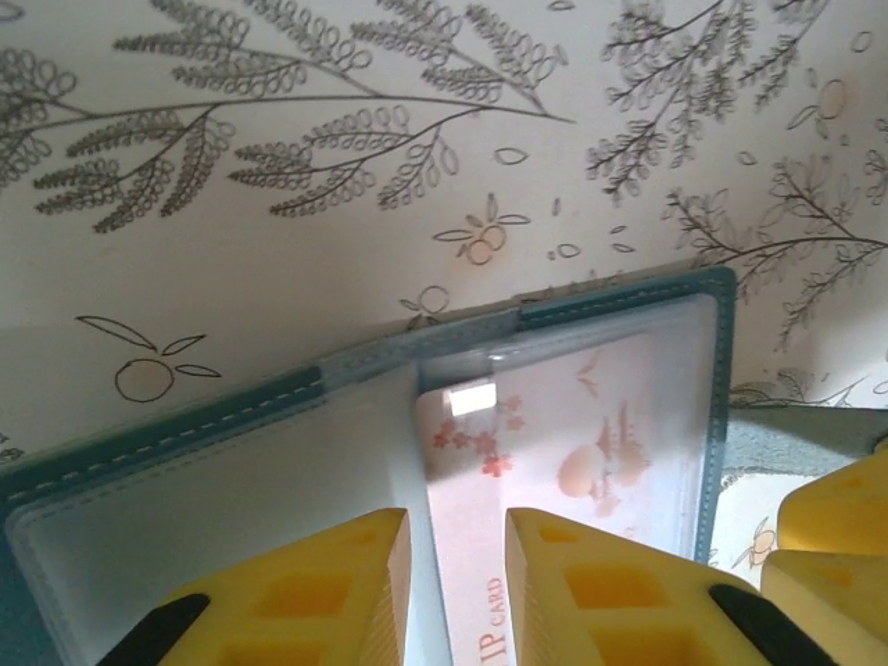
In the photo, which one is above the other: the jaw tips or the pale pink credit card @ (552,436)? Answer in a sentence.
The pale pink credit card @ (552,436) appears above the jaw tips in the photo.
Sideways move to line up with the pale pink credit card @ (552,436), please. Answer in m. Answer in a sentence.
To line the gripper up with the pale pink credit card @ (552,436), it needs to move 0.022 m to the right.
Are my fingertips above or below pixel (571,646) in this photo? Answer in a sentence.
The fingertips appear above pixel (571,646) in the photo.
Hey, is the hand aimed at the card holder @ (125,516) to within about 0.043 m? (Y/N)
N
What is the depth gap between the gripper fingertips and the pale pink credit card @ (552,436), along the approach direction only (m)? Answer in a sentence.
Depth-wise, along the approach, the pale pink credit card @ (552,436) lies in front of the fingers by 0.033 m.
